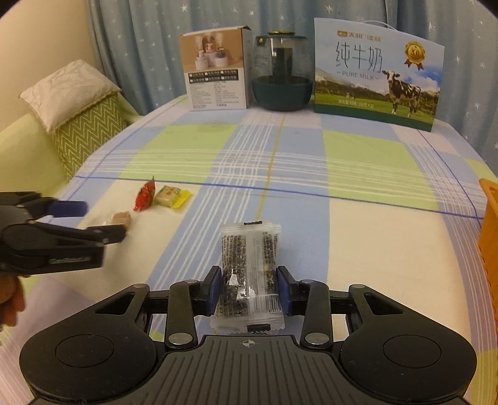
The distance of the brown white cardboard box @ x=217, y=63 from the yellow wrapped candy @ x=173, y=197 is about 32.6 centimetres.
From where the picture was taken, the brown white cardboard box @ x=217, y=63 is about 39.8 centimetres away.
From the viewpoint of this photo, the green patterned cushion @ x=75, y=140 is 81.0 centimetres away.
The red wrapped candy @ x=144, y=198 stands 2.4 centimetres high.
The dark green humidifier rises 15.1 centimetres from the table.
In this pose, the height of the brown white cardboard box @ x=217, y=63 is 16.9 centimetres.
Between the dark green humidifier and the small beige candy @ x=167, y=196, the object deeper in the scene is the dark green humidifier.
